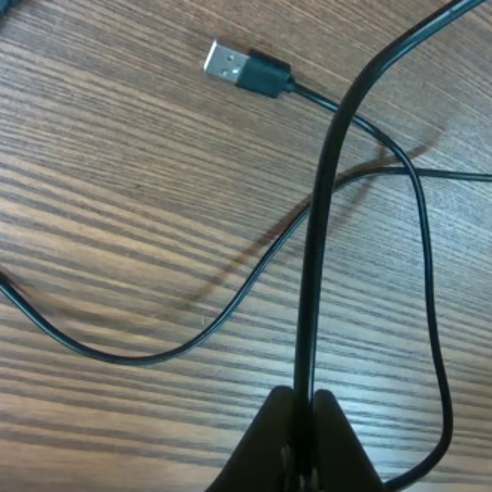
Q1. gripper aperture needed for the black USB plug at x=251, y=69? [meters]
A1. 0.014 m

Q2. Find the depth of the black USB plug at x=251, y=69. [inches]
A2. 6.8 in

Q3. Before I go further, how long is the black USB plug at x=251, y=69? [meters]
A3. 0.032 m

